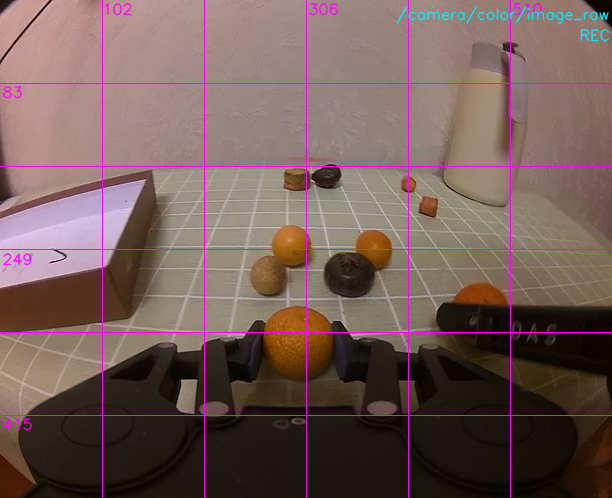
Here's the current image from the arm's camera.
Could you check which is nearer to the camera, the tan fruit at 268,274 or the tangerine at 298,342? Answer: the tangerine
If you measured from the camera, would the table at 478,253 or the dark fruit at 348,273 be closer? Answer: the dark fruit
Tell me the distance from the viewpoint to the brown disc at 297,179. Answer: 36.1 centimeters
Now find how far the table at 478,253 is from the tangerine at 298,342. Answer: 24.3 centimeters
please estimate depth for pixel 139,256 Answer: 23.1 centimeters
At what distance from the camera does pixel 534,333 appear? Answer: 7.2 centimeters
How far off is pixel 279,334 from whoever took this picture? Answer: 12.9 centimeters
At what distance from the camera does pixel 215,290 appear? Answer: 20.8 centimeters
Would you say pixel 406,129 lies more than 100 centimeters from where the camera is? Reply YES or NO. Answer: NO
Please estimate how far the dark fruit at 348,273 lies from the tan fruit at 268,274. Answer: 5.6 centimeters
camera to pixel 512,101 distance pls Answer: 25.5 centimeters
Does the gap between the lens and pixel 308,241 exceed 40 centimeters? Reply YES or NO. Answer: NO
